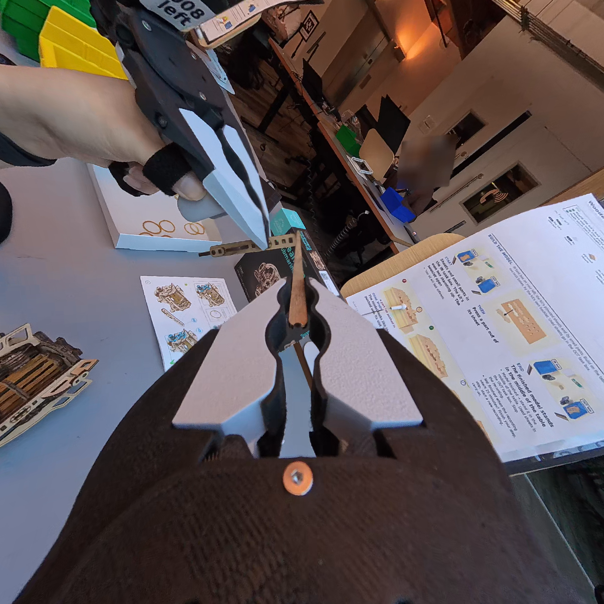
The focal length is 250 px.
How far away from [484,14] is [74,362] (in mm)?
7825

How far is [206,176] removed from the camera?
170 mm

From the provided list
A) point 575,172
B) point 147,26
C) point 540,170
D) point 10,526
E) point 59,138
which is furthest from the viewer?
point 540,170

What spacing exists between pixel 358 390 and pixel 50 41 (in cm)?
73.5

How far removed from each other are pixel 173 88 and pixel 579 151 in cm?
494.4

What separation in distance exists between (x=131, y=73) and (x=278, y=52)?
9.900 ft

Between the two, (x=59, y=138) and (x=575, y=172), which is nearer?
(x=59, y=138)

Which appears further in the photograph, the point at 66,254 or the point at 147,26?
the point at 66,254

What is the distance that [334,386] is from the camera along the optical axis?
0.241 ft

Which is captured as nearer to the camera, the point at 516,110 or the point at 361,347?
the point at 361,347

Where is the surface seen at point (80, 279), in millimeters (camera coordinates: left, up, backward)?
(284, 28, -324)

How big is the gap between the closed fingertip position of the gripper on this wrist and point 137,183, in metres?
0.174

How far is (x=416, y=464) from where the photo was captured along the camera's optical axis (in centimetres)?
5.6

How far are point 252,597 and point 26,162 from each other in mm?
302

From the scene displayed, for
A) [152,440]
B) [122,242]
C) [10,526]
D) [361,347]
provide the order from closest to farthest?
1. [152,440]
2. [361,347]
3. [10,526]
4. [122,242]

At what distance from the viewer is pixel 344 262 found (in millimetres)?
2733

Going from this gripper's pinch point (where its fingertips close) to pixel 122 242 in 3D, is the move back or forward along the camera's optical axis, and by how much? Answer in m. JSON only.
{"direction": "forward", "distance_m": 0.216}

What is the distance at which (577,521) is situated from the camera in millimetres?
3392

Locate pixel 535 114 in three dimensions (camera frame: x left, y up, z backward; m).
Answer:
(-3.132, 2.511, -3.402)

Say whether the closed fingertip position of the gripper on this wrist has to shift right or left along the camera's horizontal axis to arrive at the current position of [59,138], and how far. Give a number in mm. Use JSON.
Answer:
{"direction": "left", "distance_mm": 169}

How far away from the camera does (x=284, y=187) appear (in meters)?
2.678

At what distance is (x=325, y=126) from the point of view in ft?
6.668

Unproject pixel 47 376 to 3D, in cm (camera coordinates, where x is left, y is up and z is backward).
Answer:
(22.3, -6.5, -22.2)

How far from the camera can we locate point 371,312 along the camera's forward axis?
430 millimetres

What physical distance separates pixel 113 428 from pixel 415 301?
0.432 m

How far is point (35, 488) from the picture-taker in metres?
0.220

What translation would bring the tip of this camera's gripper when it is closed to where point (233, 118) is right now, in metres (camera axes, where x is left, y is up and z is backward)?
(0.058, 0.145, -0.065)
